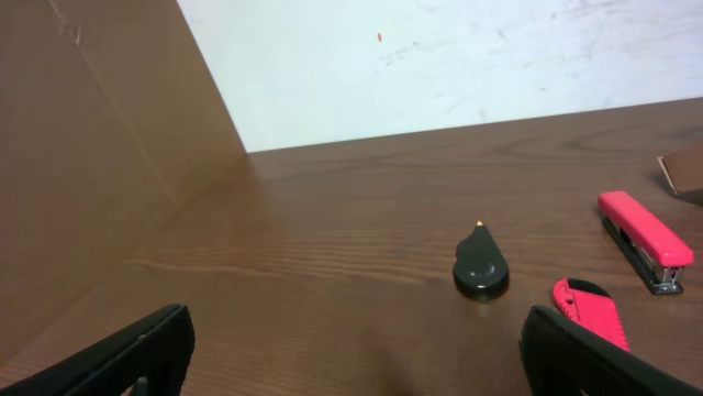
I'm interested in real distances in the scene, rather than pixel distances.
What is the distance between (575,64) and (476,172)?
0.22 metres

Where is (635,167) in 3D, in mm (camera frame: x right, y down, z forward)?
(311, -34, 390)

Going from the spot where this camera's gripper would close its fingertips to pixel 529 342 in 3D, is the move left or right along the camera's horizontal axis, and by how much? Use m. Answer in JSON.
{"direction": "right", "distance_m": 0.046}

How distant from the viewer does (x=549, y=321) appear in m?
0.08

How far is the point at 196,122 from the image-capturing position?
676mm

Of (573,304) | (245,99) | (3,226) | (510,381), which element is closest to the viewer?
(510,381)

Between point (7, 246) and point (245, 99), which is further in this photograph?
point (245, 99)

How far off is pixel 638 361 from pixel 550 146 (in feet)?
1.54

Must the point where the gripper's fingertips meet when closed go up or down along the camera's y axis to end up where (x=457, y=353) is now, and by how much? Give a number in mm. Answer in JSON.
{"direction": "down", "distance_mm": 83}

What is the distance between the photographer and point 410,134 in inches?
24.92

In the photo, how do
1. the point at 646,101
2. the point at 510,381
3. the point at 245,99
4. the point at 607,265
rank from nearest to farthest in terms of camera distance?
the point at 510,381
the point at 607,265
the point at 646,101
the point at 245,99

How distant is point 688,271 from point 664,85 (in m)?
0.34

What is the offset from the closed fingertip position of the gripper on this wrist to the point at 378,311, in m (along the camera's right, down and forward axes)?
(0.023, 0.068, 0.227)

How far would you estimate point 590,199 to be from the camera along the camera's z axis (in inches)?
14.50

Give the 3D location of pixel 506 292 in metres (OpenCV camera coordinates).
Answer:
(0.129, 0.079, 0.301)

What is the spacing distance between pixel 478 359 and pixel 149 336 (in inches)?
9.57

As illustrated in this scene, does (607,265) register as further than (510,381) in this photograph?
Yes

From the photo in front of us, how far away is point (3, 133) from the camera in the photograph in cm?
41.3

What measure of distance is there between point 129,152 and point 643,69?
2.470 ft

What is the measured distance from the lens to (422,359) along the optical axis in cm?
27.1

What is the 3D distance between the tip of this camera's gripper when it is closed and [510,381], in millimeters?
201

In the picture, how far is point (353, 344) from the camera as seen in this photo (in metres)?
0.30

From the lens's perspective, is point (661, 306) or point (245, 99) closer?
point (661, 306)

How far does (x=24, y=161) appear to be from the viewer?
430 millimetres

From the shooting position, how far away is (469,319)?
28.9 cm

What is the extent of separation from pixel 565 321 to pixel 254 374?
0.28 metres

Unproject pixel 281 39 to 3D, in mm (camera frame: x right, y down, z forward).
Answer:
(-128, -280, 626)
